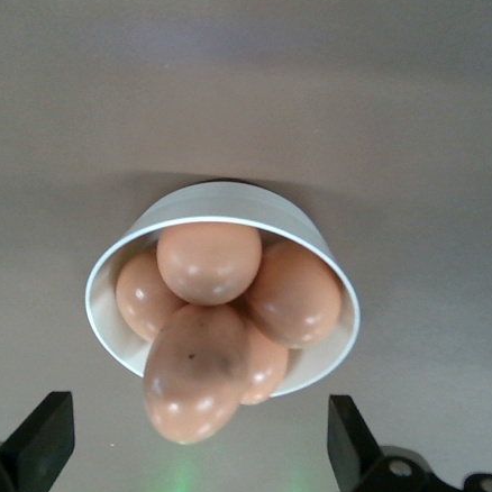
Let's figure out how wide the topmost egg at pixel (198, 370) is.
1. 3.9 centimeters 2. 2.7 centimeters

1

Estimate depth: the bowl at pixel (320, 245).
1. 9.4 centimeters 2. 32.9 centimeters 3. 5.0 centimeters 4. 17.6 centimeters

4

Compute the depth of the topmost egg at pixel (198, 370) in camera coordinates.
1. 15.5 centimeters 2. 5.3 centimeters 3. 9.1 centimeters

1

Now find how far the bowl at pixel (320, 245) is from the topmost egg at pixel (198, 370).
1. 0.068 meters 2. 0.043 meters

1

